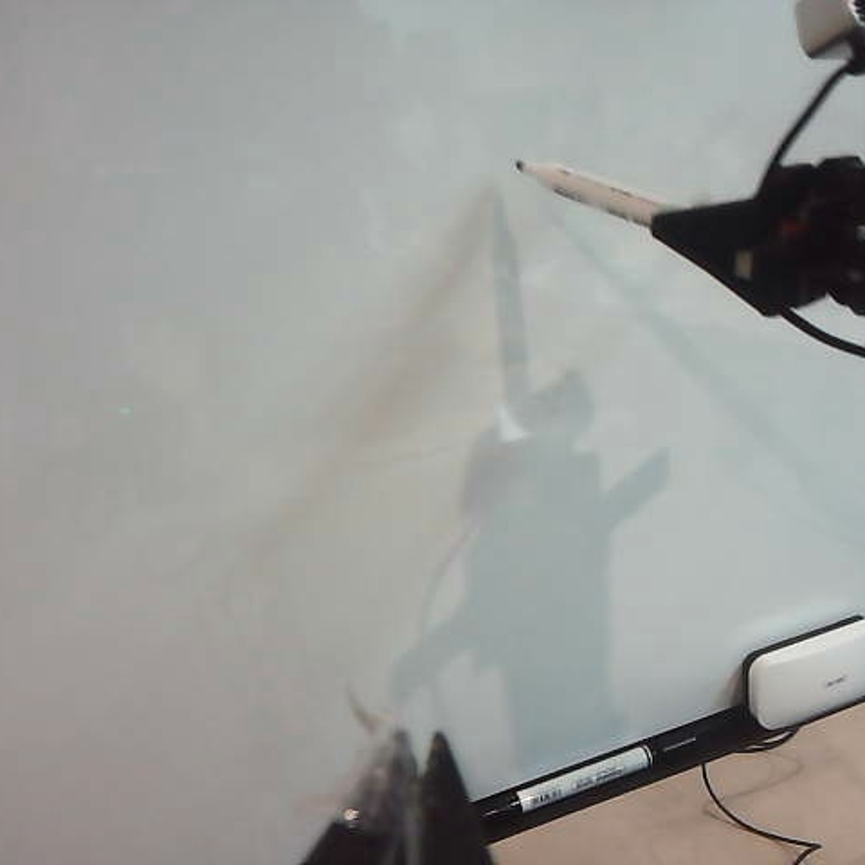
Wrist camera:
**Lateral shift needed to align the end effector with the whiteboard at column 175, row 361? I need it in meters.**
0.163 m to the left

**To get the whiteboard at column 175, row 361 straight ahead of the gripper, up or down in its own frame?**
down

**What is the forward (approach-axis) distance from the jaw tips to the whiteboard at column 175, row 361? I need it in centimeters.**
approx. 33.2 cm

